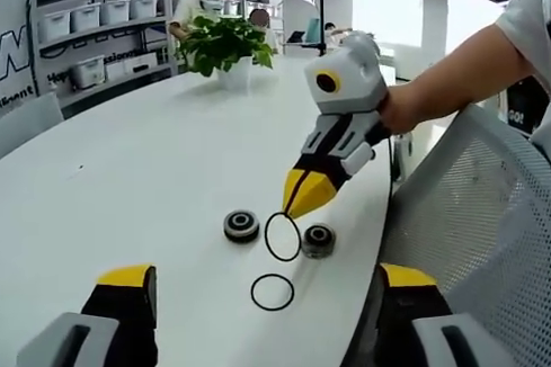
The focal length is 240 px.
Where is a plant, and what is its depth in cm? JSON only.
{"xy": [216, 44], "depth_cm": 77.9}
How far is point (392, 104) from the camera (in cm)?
24.1
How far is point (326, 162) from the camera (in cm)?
22.1
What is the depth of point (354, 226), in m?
0.29
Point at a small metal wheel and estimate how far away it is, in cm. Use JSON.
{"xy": [241, 229], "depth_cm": 26.8}
